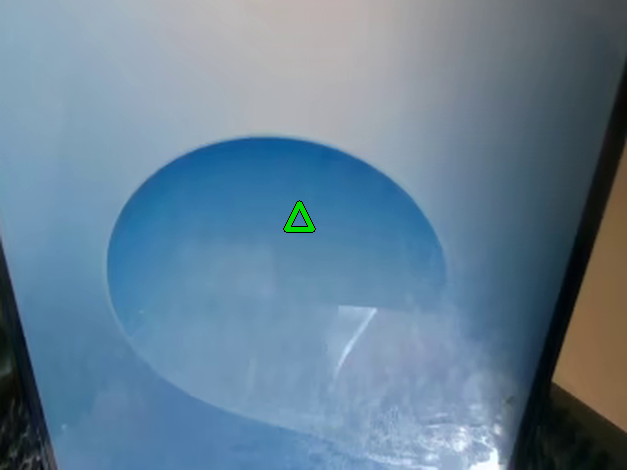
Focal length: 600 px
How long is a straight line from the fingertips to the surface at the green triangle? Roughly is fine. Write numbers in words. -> thirty-six millimetres
